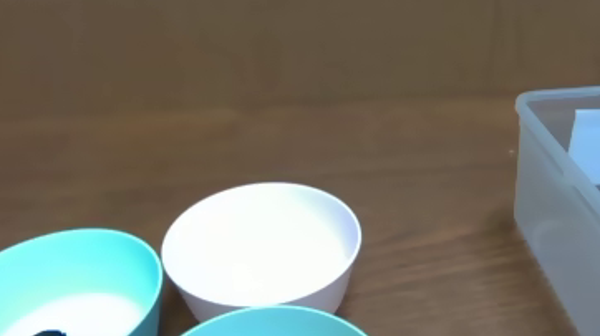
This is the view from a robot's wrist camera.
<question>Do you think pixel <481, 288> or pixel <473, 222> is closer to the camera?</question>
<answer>Pixel <481, 288></answer>
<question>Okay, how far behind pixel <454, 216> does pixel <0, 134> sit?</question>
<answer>0.184m</answer>
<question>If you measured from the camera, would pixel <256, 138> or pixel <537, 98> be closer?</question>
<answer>Pixel <537, 98></answer>
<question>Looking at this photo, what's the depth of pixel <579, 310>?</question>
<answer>0.300m</answer>
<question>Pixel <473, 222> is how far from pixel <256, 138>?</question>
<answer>0.242m</answer>
